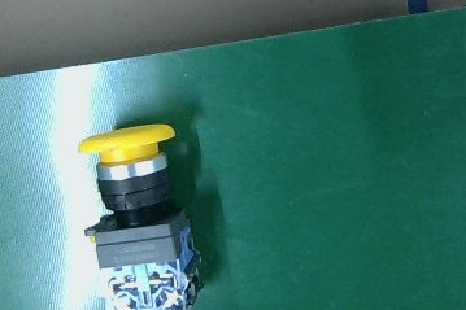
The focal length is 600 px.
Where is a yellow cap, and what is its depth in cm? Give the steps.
Position in the image: (130, 145)
Edge pixels: (85, 152), (172, 138)
Apparent size = √((172 - 85)² + (152 - 138)²) = 88 px
Physical size ≈ 3.6 cm
Depth = focal length · physical size / apparent size = 600 · 3.6 / 88 = 24.5 cm
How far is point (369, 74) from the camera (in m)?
0.263
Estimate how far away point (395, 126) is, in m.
0.263
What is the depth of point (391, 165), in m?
0.263
